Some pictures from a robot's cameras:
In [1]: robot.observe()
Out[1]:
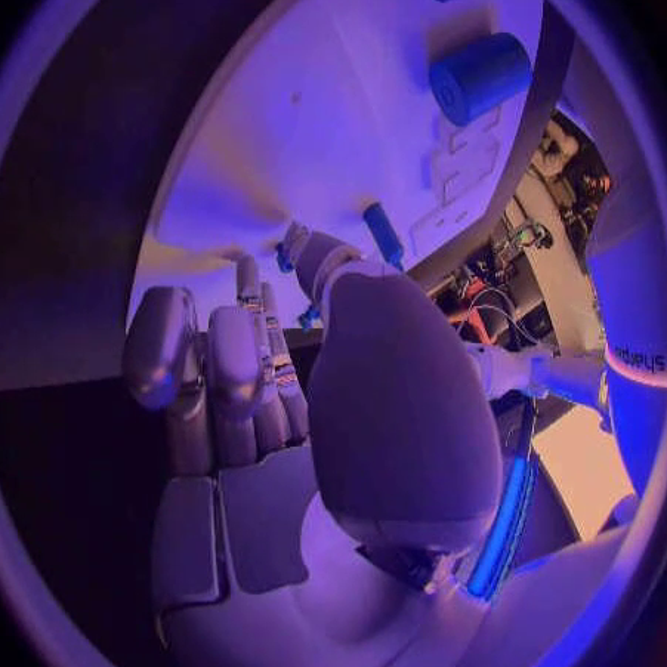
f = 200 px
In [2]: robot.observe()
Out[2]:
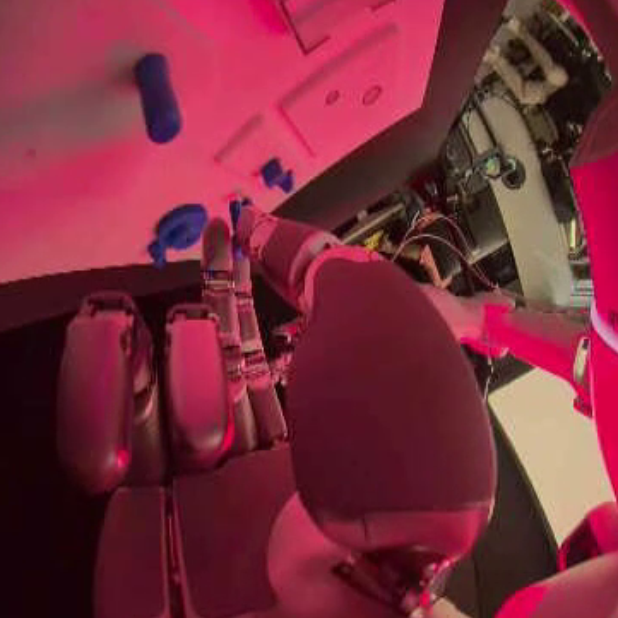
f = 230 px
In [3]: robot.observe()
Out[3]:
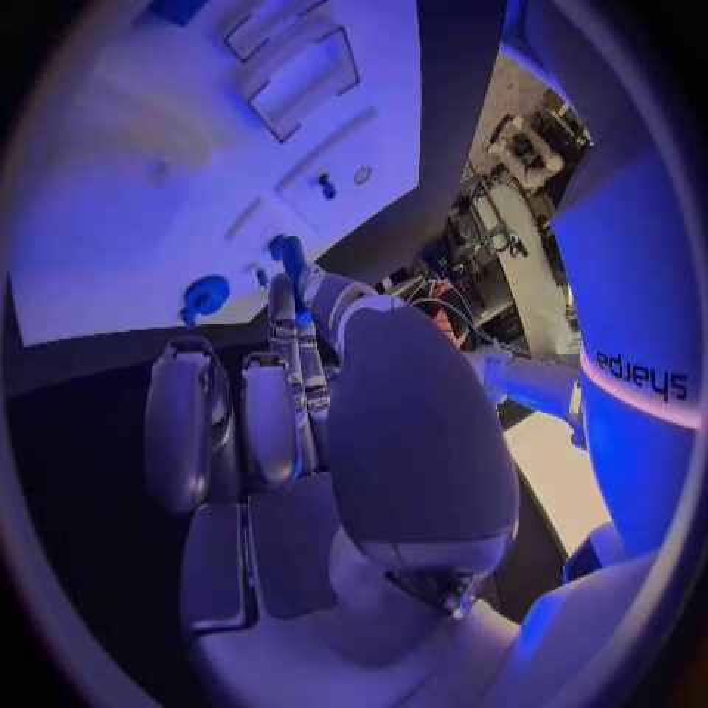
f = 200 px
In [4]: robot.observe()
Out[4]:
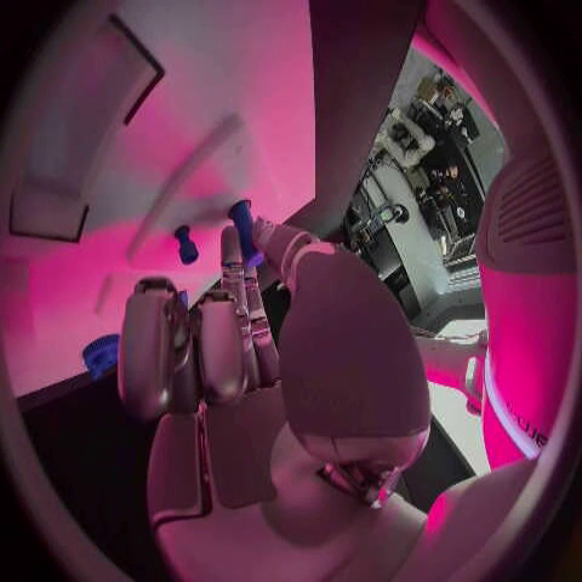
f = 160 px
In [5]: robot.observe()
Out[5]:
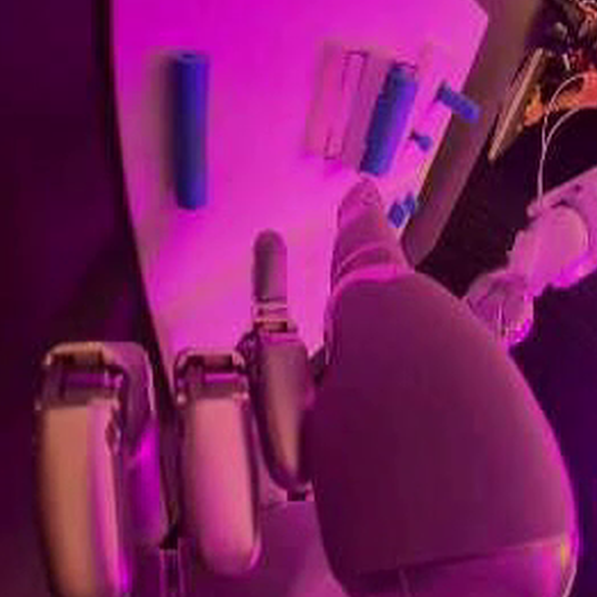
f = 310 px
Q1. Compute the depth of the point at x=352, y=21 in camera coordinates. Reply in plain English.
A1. The point at x=352, y=21 sits about 0.144 m away.

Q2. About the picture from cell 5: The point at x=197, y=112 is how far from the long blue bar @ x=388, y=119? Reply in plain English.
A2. My estimate is 0.129 m.

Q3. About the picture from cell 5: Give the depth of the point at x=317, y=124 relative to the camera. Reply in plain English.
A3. Maybe 0.171 m.

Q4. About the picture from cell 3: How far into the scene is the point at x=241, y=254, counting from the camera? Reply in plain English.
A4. Its depth is about 0.206 m.

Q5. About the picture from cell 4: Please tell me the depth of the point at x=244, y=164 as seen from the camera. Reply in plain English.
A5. Depth: 0.099 m.

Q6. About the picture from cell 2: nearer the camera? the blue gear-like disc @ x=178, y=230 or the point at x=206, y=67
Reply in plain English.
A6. The point at x=206, y=67 sits closer.

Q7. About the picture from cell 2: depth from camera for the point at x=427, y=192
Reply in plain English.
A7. Its depth is about 0.622 m.

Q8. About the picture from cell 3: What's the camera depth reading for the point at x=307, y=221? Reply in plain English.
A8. It's roughly 0.224 m from the lens.

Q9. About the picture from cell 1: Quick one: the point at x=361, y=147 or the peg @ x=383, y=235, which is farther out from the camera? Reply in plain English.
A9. My answer is the peg @ x=383, y=235.

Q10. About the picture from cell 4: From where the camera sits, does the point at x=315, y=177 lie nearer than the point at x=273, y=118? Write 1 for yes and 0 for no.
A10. 0

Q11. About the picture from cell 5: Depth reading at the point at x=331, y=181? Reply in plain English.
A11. The point at x=331, y=181 sits about 0.217 m away.

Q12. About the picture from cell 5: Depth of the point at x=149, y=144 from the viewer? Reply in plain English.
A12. It's 0.107 m away.

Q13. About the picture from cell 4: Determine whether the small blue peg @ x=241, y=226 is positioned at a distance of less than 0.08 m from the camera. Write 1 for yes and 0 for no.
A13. 0

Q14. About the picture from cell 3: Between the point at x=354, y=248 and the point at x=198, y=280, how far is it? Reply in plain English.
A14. I get 0.280 m.

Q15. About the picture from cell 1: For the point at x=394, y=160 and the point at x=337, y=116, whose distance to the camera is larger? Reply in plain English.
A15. The point at x=394, y=160 sits farther back.

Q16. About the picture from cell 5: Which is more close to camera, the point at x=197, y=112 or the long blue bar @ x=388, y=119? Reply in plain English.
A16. The nearer one is the point at x=197, y=112.

